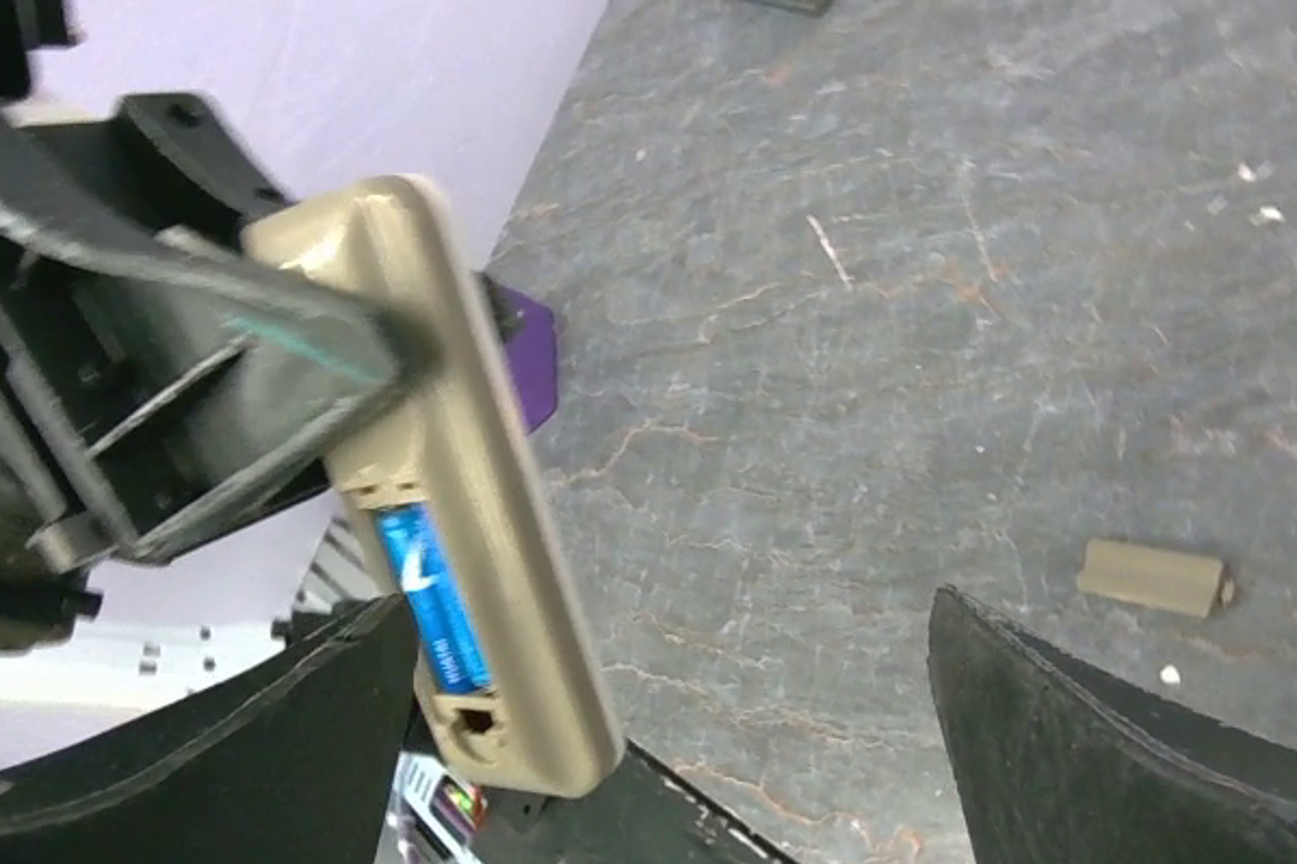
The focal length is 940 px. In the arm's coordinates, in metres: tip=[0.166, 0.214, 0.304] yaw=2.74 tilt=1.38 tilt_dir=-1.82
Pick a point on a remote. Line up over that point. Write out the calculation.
Remote: at (453, 470)
Spot straight below the gripper: (1167, 799)
Offset right in the image ≈ -0.039 m
Offset up in the image ≈ 0.033 m
Image right, in the arm's axes = (cos(yaw), sin(yaw)) = (cos(2.74), sin(2.74)) = (-0.920, 0.391)
Image up, in the arm's axes = (-sin(yaw), cos(yaw)) = (-0.391, -0.920)
Move = offset right × image right + offset up × image up = -0.039 × (-0.920, 0.391) + 0.033 × (-0.391, -0.920) = (0.023, -0.046) m
Goal = tip + move = (0.166, 0.214) + (0.023, -0.046) = (0.189, 0.168) m
Distance to move = √(0.023² + (-0.046)²) = 0.051 m
Already lined up (within 0.02 m)? 0.051 ≥ 0.02, so no
